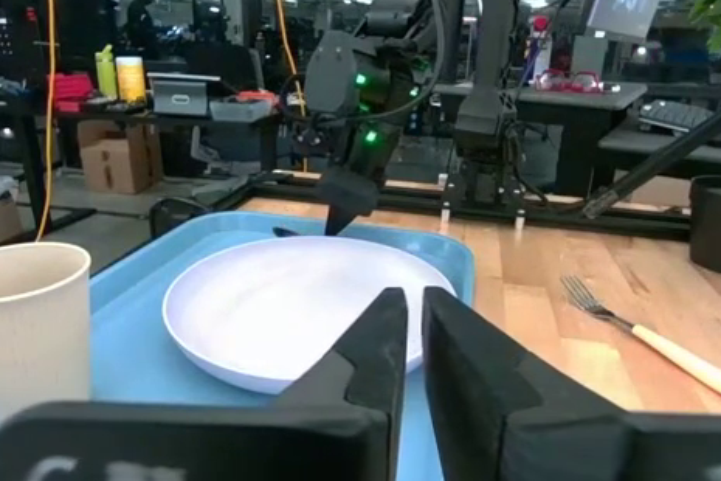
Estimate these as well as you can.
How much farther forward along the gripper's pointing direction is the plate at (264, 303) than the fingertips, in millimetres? 330 mm
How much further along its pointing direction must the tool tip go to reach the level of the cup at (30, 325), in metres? 0.149 m
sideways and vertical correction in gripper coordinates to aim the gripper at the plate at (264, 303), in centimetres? 10.7 cm to the left / 18.3 cm down
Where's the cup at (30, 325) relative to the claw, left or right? Left
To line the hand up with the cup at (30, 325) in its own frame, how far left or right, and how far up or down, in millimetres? 201 mm to the left / 97 mm down
